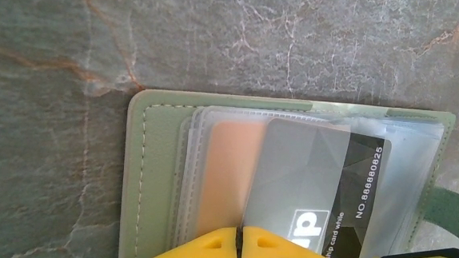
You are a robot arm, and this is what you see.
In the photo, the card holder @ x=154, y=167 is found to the left of the gripper.
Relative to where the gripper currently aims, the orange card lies 4 mm to the left and 20 mm up.
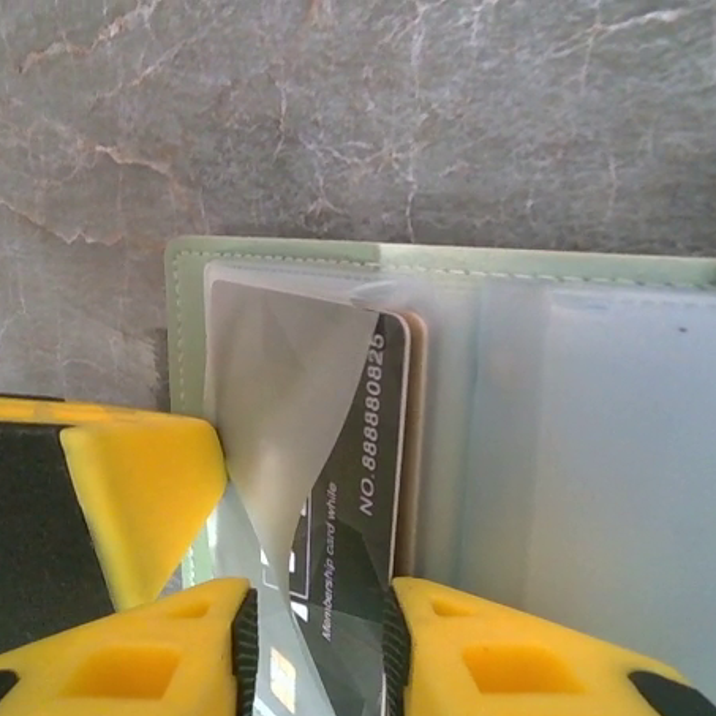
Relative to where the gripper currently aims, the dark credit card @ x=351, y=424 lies 5 mm to the right and 20 mm up.
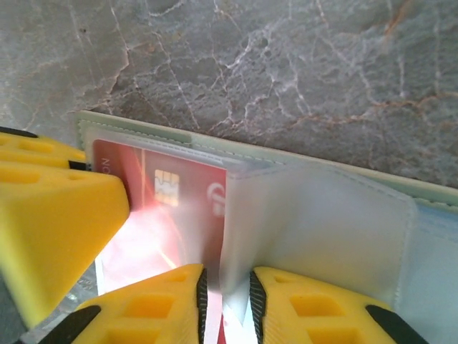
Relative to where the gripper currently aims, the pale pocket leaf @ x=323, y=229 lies 23 mm to the right and 27 mm up.
